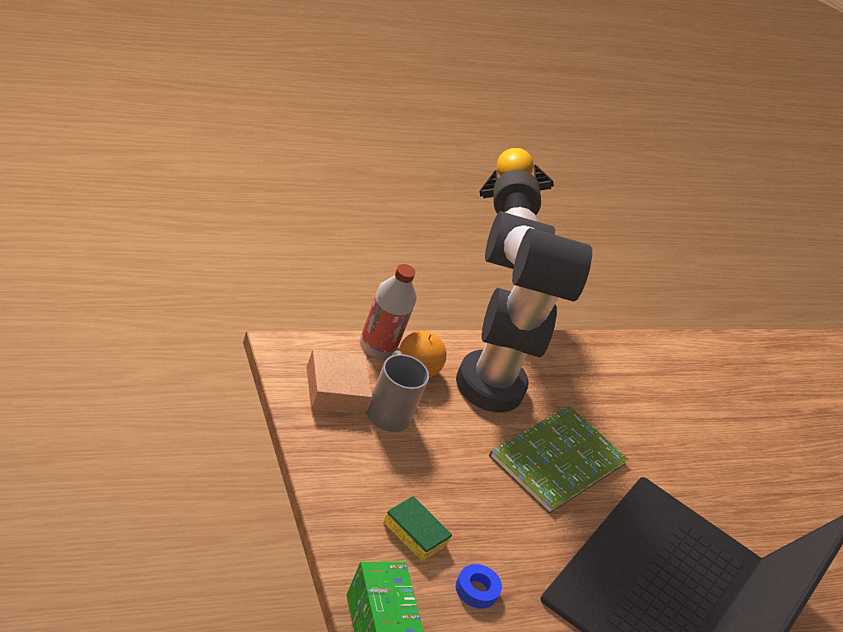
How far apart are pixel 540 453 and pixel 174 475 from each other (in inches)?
34.40

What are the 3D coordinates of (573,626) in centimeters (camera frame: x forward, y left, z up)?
(218.3, -21.8, -44.6)

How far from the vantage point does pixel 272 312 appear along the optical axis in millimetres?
3375

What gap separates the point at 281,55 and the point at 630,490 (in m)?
2.105

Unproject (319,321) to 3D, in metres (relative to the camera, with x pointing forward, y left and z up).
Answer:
(3.398, 0.227, -0.012)

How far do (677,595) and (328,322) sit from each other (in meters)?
1.341

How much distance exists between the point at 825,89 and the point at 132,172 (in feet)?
7.885

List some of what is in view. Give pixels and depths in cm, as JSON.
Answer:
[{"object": "mug", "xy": [398, 392], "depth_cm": 230.4}, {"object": "book", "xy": [558, 458], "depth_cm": 240.6}]

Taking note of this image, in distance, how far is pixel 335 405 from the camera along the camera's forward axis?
234.4cm

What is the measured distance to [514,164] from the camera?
278.7 cm

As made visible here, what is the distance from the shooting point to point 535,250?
222.7cm

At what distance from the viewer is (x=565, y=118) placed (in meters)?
4.309

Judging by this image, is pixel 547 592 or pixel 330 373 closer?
pixel 547 592

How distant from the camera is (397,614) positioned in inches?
79.12

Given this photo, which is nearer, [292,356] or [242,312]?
[292,356]

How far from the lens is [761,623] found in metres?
2.101

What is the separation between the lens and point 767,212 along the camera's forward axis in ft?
13.972
